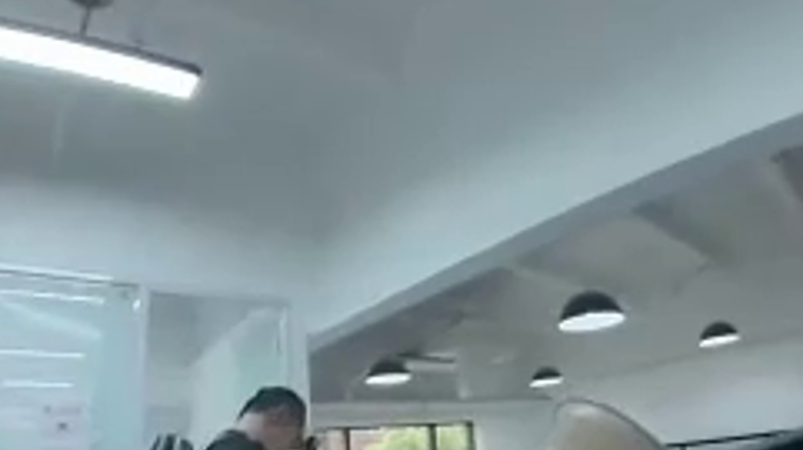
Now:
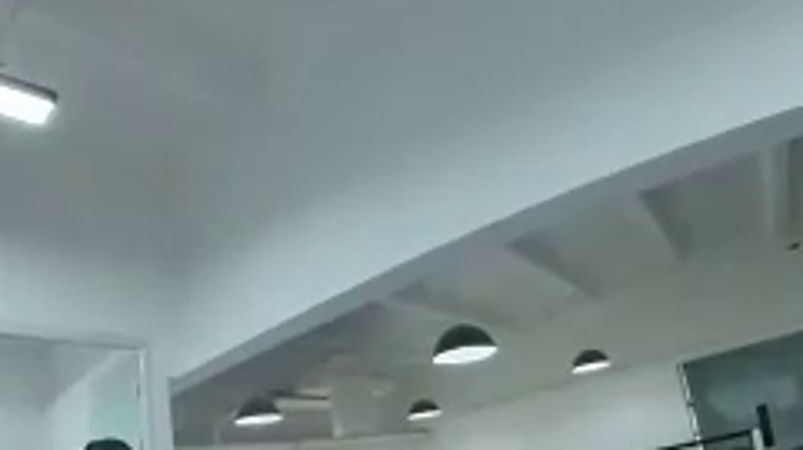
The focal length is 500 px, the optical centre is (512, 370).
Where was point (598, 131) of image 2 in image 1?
[733, 91]
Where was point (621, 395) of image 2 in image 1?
[749, 371]
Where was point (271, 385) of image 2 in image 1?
[401, 346]
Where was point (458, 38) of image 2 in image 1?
[586, 1]
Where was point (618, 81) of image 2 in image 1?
[752, 39]
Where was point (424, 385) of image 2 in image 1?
[549, 352]
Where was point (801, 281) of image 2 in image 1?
out of view
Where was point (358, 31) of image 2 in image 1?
out of view
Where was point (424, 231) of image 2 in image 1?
[556, 194]
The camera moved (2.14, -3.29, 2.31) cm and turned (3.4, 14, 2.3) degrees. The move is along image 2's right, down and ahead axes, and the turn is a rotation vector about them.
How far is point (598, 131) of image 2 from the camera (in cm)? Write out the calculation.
Same point in image 1: (733, 91)
Lens distortion: too large to triangulate
Depth by eye ≈ 166.8 cm
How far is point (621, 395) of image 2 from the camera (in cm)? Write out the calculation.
Same point in image 1: (749, 371)
Lens distortion: too large to triangulate
Depth by eye ≈ 710.4 cm
